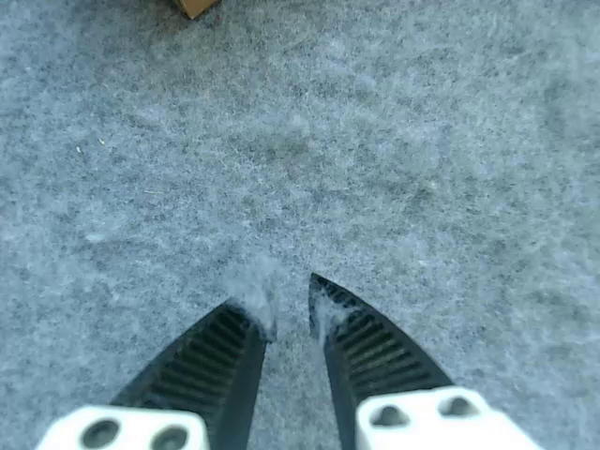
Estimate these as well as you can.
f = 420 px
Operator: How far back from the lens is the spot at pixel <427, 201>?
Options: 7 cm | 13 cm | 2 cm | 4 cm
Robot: 13 cm
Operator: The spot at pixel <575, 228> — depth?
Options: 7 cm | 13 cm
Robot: 13 cm
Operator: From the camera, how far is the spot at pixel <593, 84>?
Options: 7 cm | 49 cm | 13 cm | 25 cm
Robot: 13 cm
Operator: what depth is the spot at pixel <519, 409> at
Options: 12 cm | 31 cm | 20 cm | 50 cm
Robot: 12 cm
